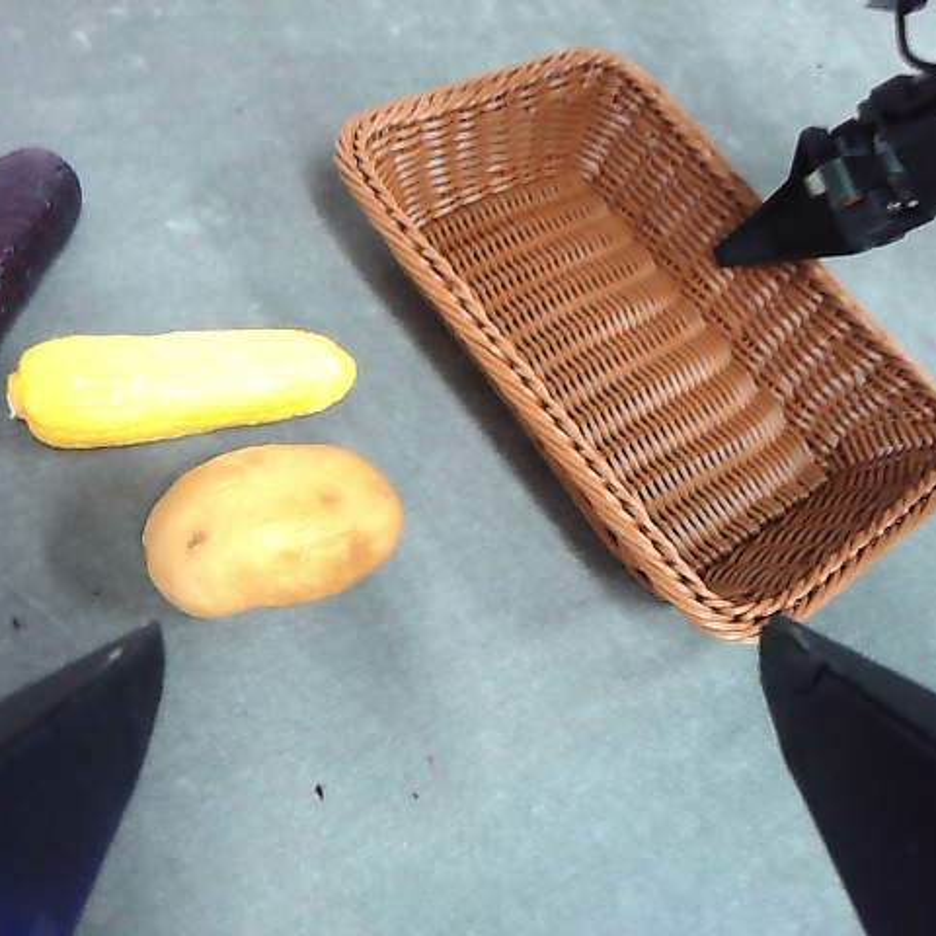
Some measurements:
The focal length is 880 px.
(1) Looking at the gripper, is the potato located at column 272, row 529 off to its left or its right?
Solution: left
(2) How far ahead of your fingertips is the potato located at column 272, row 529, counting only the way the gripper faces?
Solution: 16.4 centimetres
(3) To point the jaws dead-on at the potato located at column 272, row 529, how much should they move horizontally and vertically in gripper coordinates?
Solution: left 6.7 centimetres, down 5.5 centimetres
